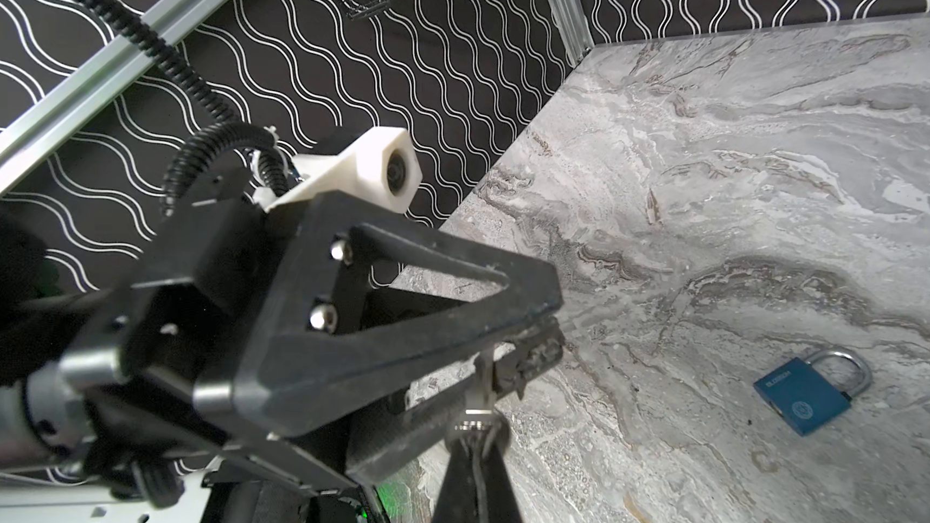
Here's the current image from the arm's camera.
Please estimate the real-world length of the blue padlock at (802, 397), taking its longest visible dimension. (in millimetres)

66 millimetres.

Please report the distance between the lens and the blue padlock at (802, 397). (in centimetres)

24.3 centimetres.

